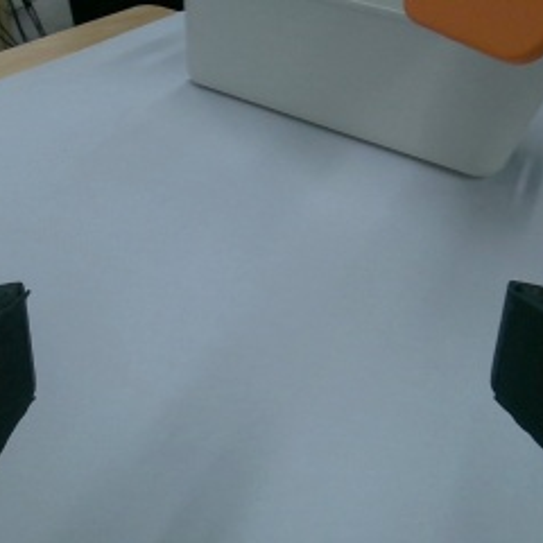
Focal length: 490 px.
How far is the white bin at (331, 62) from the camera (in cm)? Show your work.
Physical size ≈ 25.9 cm
Opposite edges: (187, 66), (541, 97)
Size in the image = sqrt((541 - 187)^2 + (97 - 66)^2) = 355 px
Depth = focal length * physical size / size in the image = 490 * 25.9 / 355 = 35.7 cm
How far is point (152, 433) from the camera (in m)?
0.196
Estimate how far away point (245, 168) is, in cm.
33.9
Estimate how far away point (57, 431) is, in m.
0.194
